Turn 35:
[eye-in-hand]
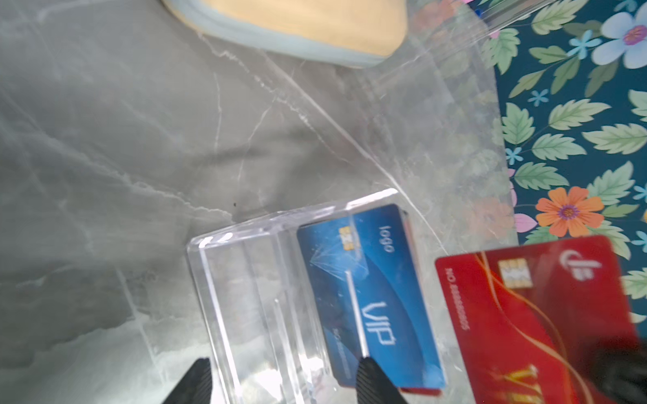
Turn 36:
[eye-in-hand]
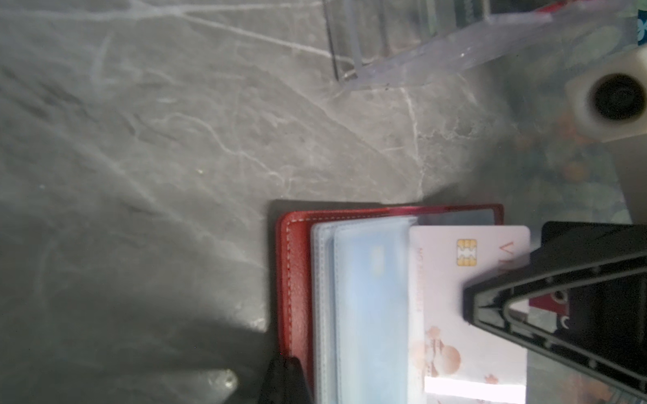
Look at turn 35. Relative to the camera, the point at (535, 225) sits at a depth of 23.6 inches.
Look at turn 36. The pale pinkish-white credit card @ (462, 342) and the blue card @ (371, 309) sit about 2.0 inches from each other.
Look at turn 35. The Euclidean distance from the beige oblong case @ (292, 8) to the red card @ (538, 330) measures 7.0 inches.
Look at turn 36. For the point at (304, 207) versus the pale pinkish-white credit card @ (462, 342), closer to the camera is the point at (304, 207).
